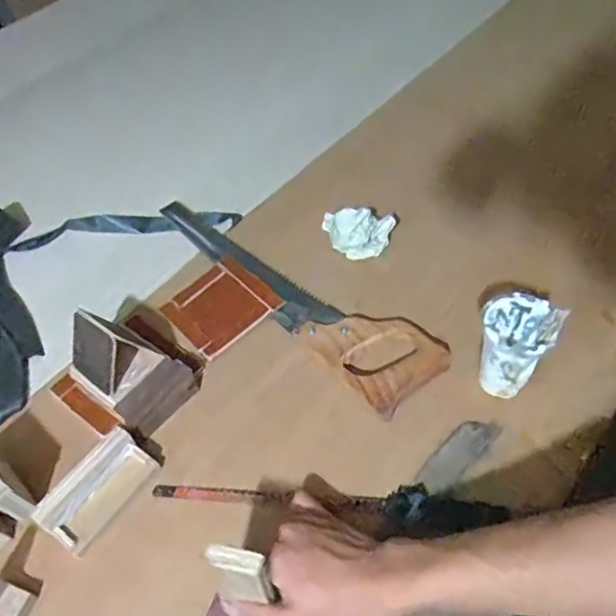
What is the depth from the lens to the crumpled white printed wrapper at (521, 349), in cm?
56.6
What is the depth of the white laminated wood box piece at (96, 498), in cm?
53.9
